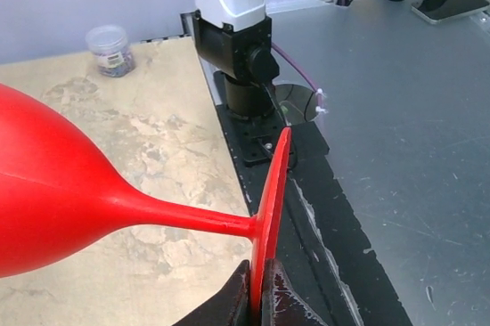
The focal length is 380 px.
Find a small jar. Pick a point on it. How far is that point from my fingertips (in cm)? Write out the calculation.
Where the fingertips would meet: at (263, 270), depth ≈ 14.8 cm
Small jar: at (106, 36), depth ≈ 57.0 cm
Forward = object depth - fingertip depth = 57.0 - 14.8 = 42.2 cm
Right of the fingertips ≈ -25.8 cm
Down from the fingertips ≈ -27.8 cm
Total distance = √(forward² + right² + down²) = √(42.2² + (-25.8)² + (-27.8)²) = 56.7 cm
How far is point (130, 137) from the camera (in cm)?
51.9
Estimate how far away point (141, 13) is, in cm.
67.3
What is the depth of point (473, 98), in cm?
57.0
